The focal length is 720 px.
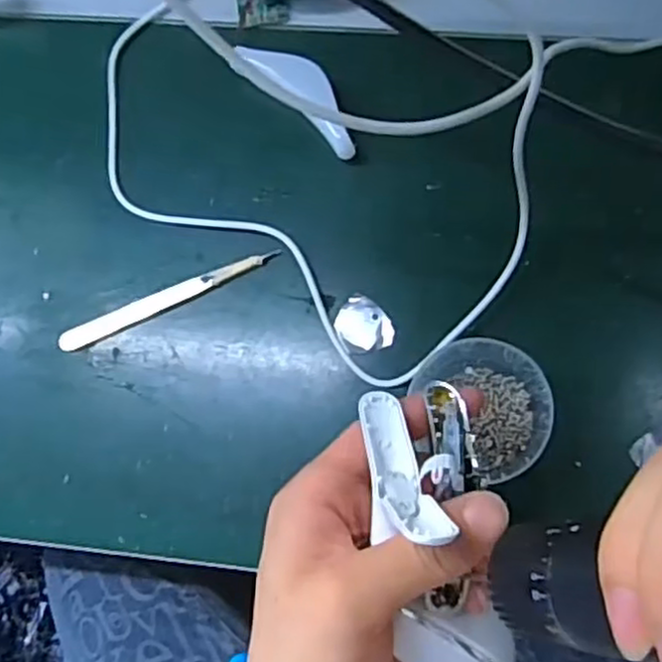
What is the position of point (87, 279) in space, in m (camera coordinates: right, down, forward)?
(-0.133, -0.028, 0.413)

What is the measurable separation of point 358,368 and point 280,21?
206 millimetres

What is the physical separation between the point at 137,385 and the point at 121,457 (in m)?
0.038

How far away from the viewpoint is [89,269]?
41.4cm

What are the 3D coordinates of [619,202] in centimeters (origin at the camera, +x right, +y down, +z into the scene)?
(15.8, -6.9, 38.2)

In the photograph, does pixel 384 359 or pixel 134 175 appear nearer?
pixel 384 359

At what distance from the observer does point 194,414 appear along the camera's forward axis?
1.273 ft

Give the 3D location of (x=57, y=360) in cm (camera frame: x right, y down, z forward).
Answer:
(-14.8, 1.7, 40.7)

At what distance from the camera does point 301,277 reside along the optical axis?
391 mm

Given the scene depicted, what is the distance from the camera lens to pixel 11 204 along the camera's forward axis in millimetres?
427

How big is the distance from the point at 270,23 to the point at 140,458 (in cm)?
25.4

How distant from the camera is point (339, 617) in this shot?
22.7cm

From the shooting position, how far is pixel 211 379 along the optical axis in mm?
391

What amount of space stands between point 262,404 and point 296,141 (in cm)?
14.5

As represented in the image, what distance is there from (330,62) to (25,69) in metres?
0.186

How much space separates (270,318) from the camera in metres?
0.392

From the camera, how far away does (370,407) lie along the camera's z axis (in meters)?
0.285

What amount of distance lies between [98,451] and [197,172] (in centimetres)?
16.2

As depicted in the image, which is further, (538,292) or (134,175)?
(134,175)

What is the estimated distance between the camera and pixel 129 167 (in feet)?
1.381
